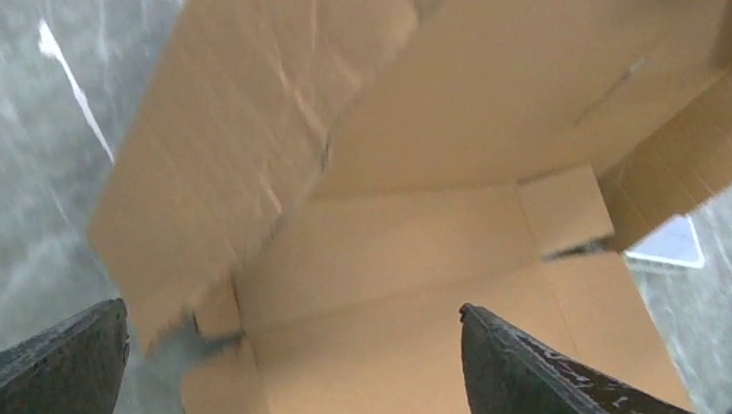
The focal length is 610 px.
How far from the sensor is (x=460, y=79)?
305 mm

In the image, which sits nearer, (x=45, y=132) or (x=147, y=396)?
(x=147, y=396)

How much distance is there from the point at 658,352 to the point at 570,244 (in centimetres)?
9.3

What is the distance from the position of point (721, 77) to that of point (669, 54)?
6.0 cm

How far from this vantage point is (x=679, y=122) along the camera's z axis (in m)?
0.428

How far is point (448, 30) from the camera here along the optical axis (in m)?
0.273

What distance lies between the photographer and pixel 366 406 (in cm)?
29.3

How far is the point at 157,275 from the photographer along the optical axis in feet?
0.657

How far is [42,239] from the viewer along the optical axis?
0.278 meters

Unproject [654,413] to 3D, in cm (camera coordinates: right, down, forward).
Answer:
(3.9, 2.8, 8.4)

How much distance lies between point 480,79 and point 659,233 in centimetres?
28.1

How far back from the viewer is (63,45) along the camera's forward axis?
1.067 feet

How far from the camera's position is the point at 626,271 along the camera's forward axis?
448 mm

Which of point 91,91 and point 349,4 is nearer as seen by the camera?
point 349,4

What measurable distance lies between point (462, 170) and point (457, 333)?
0.100 m

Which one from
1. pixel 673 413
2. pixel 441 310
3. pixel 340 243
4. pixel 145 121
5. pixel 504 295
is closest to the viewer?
pixel 673 413

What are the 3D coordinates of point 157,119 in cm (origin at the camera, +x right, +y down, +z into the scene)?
(-6.3, -2.6, 18.1)

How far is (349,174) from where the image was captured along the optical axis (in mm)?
324

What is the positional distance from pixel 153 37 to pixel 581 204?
31.1 cm

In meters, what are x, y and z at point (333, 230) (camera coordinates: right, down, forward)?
(-0.018, 0.013, 0.322)

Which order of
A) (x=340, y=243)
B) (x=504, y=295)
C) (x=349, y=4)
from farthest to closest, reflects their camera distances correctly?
1. (x=504, y=295)
2. (x=340, y=243)
3. (x=349, y=4)

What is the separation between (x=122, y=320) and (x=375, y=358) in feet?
0.610
